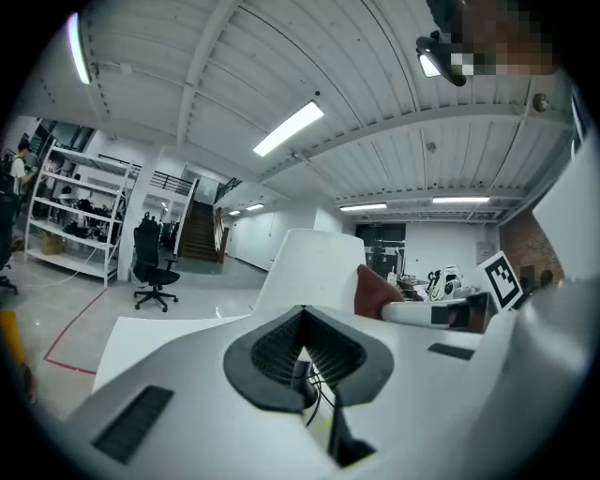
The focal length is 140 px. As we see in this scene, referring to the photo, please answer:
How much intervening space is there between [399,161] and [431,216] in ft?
7.712

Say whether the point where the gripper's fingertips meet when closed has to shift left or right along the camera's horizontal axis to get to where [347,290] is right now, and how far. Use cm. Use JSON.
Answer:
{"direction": "right", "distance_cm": 5.4}

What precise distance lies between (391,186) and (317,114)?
244.1cm

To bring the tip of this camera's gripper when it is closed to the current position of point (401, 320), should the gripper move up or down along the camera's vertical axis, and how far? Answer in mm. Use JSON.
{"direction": "down", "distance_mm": 36}

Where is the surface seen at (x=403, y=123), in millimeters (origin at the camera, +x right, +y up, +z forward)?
(1202, 1345, 1156)

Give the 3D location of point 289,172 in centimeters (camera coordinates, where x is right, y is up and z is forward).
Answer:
(-26.4, 150.0, 307.6)

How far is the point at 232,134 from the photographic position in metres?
2.028

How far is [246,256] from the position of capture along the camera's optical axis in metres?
5.437

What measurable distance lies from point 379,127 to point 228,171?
303.0 centimetres

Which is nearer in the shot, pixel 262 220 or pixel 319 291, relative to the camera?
pixel 319 291

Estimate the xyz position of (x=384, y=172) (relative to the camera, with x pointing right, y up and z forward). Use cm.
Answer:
(163.9, 128.9, 237.5)

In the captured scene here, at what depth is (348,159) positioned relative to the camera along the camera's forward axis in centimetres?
233.6

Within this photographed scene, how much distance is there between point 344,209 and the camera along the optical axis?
352.1 centimetres

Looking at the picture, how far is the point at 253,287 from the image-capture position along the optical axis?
3.333 metres

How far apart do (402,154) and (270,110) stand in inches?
83.84

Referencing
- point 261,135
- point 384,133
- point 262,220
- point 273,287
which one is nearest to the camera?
point 273,287

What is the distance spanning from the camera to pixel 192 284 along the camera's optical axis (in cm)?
243.3

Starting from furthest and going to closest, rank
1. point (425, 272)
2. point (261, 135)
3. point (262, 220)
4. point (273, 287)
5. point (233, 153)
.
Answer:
1. point (262, 220)
2. point (425, 272)
3. point (233, 153)
4. point (261, 135)
5. point (273, 287)

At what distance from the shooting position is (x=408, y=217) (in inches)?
138.86

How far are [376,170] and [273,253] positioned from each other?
11.674 ft

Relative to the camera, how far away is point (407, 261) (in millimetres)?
3522

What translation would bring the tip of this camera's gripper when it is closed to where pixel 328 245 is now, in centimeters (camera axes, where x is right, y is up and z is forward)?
(3.1, 4.3, 8.3)

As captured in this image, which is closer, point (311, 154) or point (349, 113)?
point (349, 113)

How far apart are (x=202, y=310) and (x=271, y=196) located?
12.360 feet

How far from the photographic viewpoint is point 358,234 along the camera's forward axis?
15.372 feet

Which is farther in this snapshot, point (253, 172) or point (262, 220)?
point (262, 220)

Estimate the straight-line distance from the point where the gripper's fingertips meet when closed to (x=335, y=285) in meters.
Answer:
0.076
